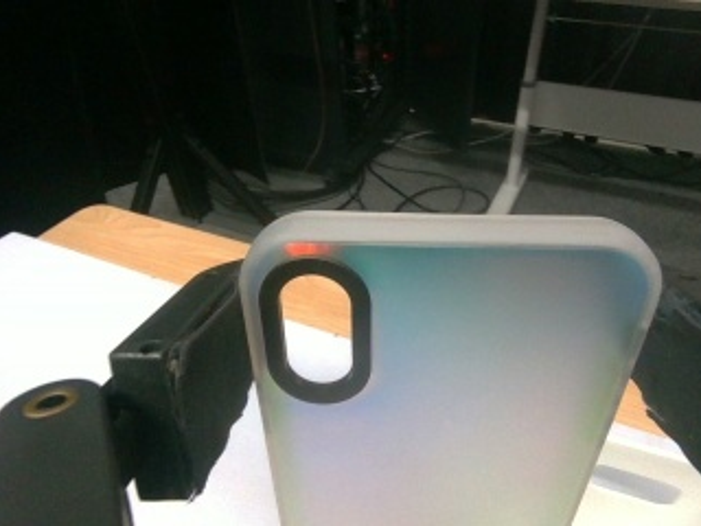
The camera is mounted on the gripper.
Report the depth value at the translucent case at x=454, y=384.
8.1 centimeters

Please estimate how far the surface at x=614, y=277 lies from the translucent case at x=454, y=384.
3.1 centimeters

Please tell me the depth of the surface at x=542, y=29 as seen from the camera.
130.4 centimeters

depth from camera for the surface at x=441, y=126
174.9 centimeters

